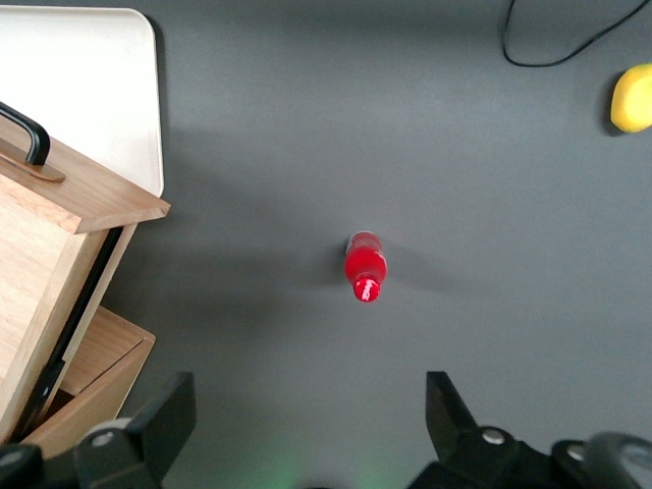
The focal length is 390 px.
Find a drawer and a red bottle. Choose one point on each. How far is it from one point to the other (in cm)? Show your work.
Drawer: pixel (42, 254), depth ≈ 39.8 cm
Red bottle: pixel (365, 267), depth ≈ 44.1 cm
Offset across the image ≈ 33.5 cm
Depth offset = 44.1 - 39.8 = 4.3 cm
Straight-line distance = √(offset across the image² + depth offset²) = √(33.5² + 4.3²) = 33.8 cm
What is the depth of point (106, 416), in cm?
59.9
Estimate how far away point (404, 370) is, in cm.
63.5
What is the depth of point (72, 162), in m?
0.384
